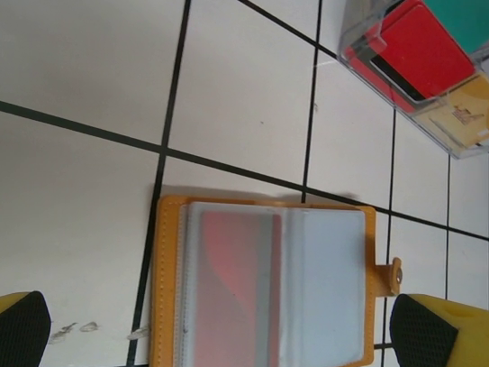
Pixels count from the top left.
Approach-axis distance from fingertips to the red credit card at (239, 291), please. Answer in centimetres.
~6.7 cm
How far sideways must you move the gripper to be aligned with the red credit card at (239, 291) (centimetres)?
1.1 cm right
